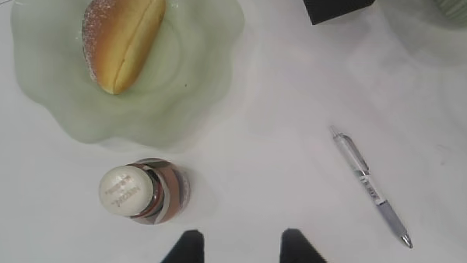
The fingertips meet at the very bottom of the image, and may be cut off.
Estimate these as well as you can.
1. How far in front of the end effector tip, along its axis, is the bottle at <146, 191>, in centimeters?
11.9 cm
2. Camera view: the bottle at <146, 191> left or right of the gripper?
left
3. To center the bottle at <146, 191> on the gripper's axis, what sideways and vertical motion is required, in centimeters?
left: 5.9 cm, down: 3.5 cm
